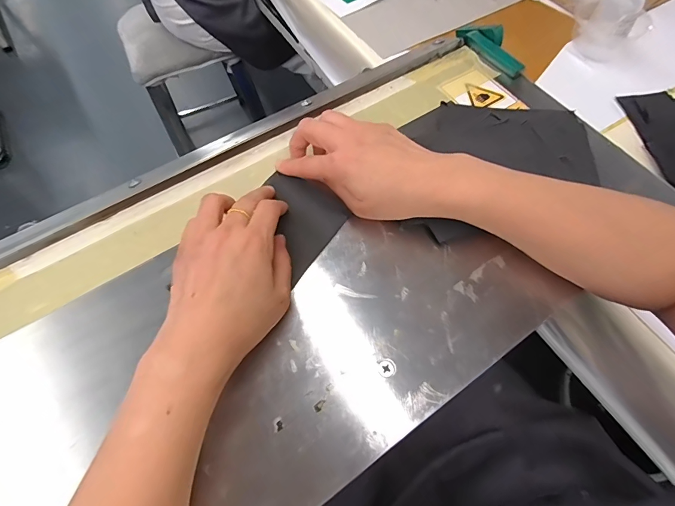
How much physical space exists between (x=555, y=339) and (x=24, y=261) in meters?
0.61

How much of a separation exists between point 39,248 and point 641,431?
2.260 ft

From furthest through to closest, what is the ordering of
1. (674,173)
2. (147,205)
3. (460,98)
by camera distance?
(674,173) > (460,98) > (147,205)

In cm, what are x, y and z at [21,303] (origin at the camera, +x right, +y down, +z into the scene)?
(-24.8, 3.9, 32.0)

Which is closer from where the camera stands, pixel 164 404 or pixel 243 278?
pixel 164 404

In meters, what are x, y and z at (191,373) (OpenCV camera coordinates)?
(-0.083, 0.068, 0.230)

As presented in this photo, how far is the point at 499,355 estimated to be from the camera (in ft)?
0.94

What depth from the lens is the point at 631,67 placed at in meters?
0.60

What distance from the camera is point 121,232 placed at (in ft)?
1.10

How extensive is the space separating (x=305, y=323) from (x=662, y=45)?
2.501 feet

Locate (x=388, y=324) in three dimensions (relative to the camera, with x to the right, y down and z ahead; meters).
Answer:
(0.040, 0.055, 0.302)

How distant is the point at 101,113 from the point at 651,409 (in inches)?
81.70

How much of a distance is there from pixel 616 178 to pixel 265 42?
3.286ft

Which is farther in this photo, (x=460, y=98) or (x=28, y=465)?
(x=460, y=98)

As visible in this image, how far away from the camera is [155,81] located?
1.11 meters

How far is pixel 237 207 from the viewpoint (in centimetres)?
29.5

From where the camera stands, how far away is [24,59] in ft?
6.23

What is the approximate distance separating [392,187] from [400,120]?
0.14 metres

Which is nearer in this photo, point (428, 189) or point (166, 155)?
point (428, 189)

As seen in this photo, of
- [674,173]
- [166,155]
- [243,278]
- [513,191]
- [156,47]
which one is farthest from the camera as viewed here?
[166,155]

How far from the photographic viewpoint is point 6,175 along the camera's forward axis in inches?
61.11

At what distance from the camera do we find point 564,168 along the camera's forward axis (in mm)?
344

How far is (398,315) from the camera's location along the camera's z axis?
1.002 feet
